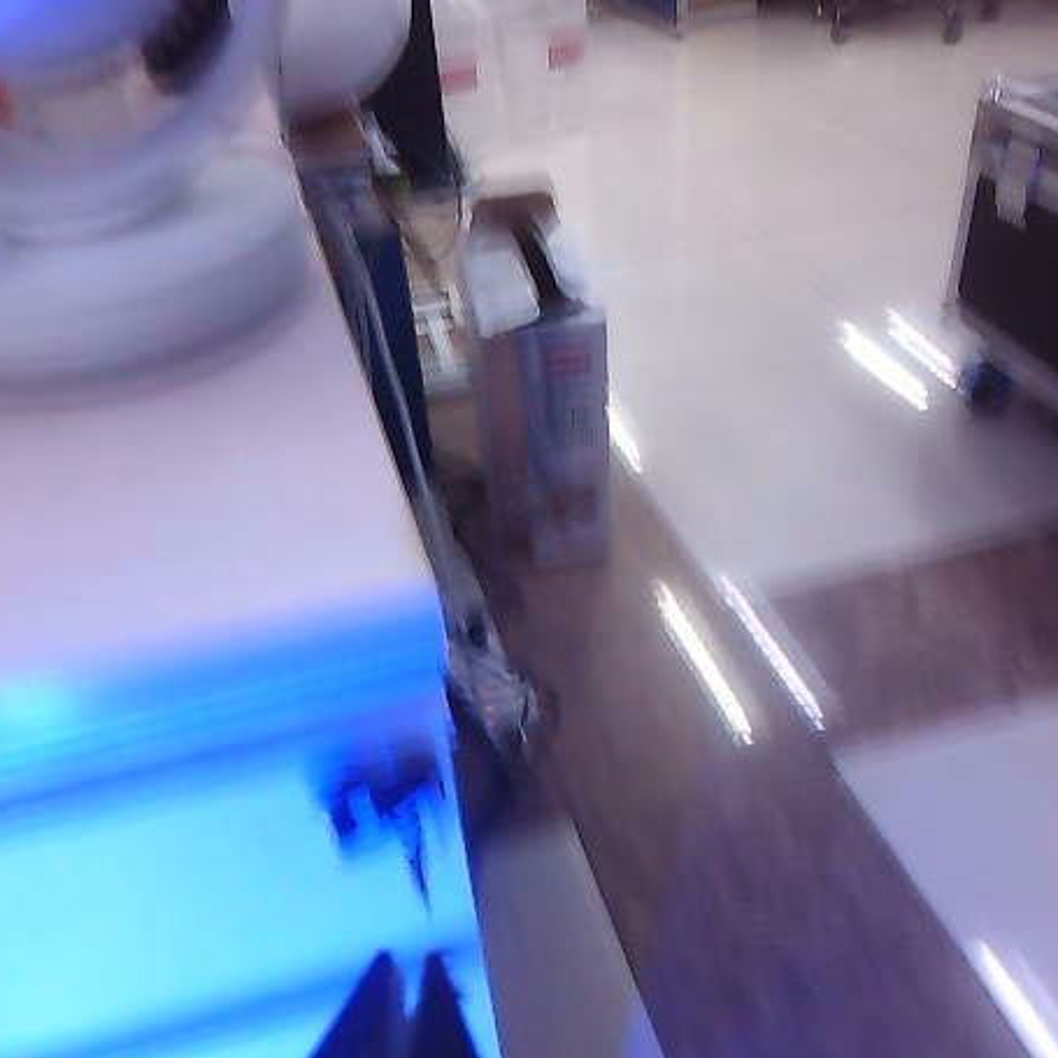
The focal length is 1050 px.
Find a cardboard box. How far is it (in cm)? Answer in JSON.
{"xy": [540, 373], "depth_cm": 139.5}
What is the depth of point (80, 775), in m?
0.343
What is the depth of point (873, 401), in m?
1.894
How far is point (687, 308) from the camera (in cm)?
226.6
